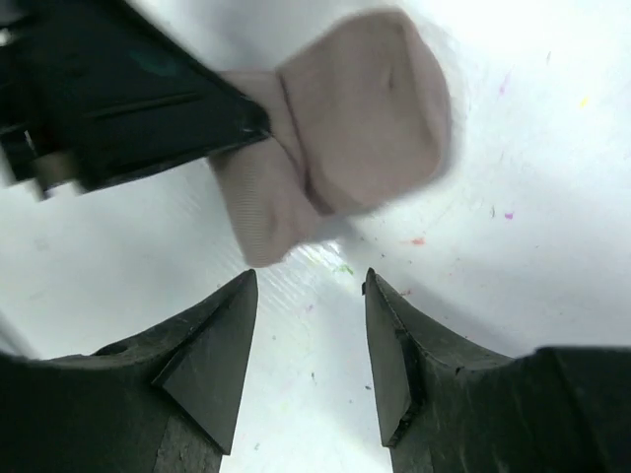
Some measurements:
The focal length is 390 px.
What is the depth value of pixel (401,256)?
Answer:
About 18.9 cm
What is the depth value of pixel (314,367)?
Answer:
About 21.3 cm
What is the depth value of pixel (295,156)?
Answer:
About 18.5 cm
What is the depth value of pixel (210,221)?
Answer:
About 22.5 cm
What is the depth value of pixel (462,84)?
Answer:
About 17.0 cm
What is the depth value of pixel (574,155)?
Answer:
About 15.8 cm
